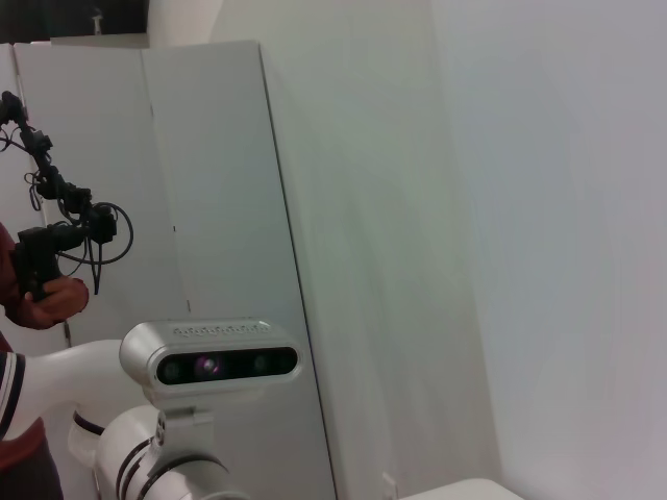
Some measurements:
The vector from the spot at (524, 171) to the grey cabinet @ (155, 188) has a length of 1.63 meters.
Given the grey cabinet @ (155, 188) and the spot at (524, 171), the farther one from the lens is the grey cabinet @ (155, 188).
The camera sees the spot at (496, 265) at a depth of 0.76 meters.
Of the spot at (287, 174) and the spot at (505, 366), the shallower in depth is the spot at (505, 366).
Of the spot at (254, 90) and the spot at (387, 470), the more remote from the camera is the spot at (254, 90).
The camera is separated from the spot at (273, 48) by 2.00 meters.
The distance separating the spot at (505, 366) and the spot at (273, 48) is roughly 1.51 meters.
